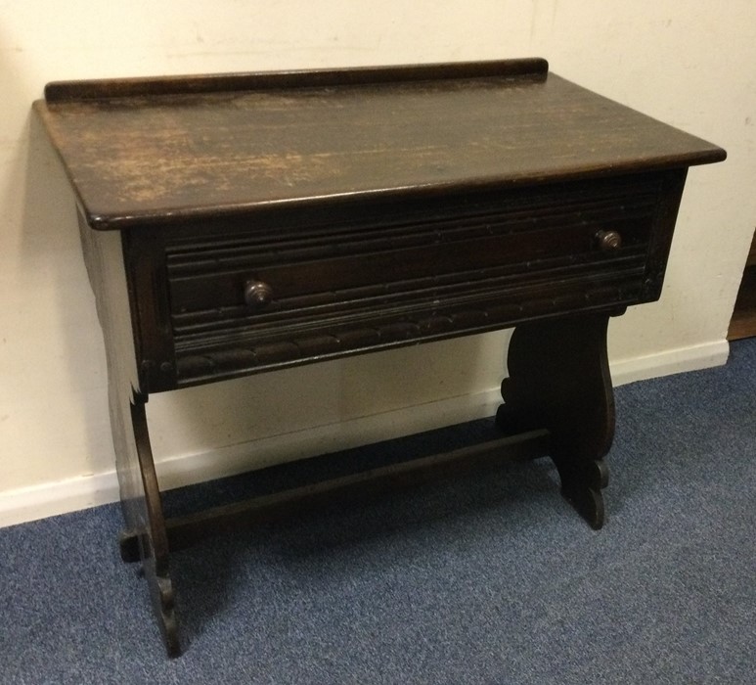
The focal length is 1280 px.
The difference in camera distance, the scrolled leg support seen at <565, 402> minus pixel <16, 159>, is 1 foot.
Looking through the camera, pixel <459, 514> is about 7 feet away.
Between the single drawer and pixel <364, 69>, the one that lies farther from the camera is pixel <364, 69>.
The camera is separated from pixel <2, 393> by 7 feet.
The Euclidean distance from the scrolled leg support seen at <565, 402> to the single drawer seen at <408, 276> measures 2 feet.
